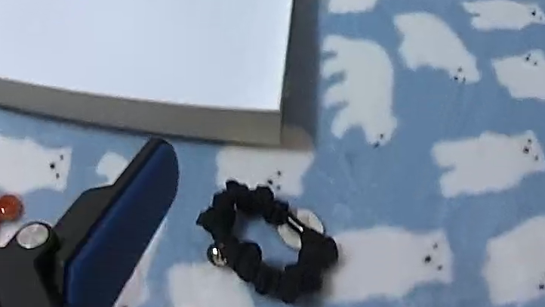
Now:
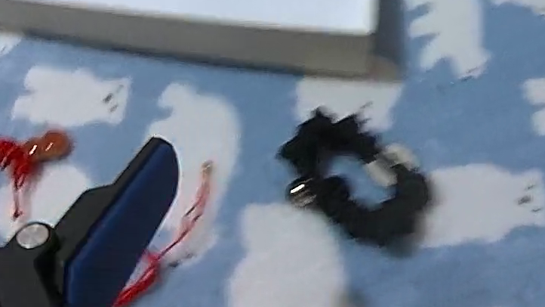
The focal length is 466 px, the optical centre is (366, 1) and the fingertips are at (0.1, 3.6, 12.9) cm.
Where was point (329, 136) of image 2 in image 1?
[245, 203]
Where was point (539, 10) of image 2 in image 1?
[454, 71]
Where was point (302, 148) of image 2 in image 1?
[218, 216]
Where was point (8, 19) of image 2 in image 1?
out of view
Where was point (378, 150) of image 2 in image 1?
[290, 214]
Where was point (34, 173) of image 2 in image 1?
out of view
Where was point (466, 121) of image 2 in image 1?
[373, 186]
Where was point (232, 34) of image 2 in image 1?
[158, 107]
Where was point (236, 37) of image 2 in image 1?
[162, 110]
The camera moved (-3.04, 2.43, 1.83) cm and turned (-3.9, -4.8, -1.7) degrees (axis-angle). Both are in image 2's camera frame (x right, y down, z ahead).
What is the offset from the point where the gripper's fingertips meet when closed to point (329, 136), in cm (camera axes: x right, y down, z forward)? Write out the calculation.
In image 1: (245, 203)
Lens distortion: too large to triangulate
Depth by eye ≈ 20.9 cm
Right of the camera ≈ -1.7 cm
Down from the camera ≈ 6.2 cm
Offset = (right, down, depth) - fingertips = (-1.7, 6.2, 20.9) - (0.1, 3.6, 12.9) = (-1.8, 2.6, 8.0) cm
Between the fingers? no
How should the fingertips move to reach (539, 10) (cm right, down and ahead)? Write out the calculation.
In image 1: (454, 71)
Lens distortion: too large to triangulate
Depth by eye ≈ 30.4 cm
Right of the camera ≈ 11.9 cm
Down from the camera ≈ 0.6 cm
Offset = (right, down, depth) - fingertips = (11.9, 0.6, 30.4) - (0.1, 3.6, 12.9) = (11.8, -3.0, 17.5) cm
Between the fingers? no
